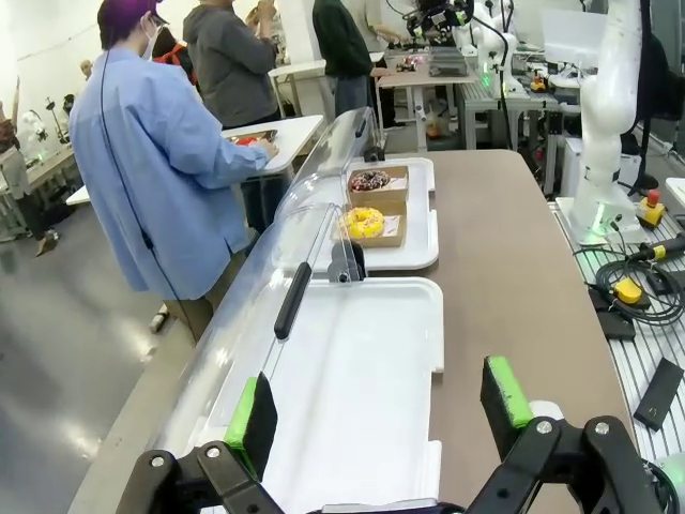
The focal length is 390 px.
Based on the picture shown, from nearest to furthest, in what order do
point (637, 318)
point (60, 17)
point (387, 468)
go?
point (387, 468), point (637, 318), point (60, 17)

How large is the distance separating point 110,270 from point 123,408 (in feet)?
4.743

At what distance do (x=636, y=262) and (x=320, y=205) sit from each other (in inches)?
30.36

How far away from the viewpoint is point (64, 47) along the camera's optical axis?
3536 millimetres

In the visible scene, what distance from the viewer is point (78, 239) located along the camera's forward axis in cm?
322.0

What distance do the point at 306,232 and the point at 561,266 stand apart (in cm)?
45.3

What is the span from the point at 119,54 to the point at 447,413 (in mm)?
993

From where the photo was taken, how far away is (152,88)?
711 millimetres

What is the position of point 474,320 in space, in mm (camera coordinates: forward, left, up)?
(552, -198, -87)

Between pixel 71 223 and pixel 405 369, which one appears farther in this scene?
pixel 71 223

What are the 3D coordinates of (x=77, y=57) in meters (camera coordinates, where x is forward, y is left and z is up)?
(3.726, 3.458, 2.682)

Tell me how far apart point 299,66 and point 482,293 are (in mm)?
3369

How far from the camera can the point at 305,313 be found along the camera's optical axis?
2.023 ft

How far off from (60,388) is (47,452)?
0.437 metres

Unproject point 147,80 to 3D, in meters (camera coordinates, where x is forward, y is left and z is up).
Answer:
(0.704, 0.421, 0.393)

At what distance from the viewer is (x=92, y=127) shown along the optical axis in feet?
2.298

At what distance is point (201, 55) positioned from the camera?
145.9 centimetres

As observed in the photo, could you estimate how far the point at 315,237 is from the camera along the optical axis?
45.8cm

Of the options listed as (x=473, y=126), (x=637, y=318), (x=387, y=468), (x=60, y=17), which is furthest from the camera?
(x=60, y=17)

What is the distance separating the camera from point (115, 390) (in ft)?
5.564

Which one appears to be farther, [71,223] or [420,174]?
[71,223]

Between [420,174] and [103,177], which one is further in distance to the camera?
[420,174]

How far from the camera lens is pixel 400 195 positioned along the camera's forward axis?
84.0 centimetres
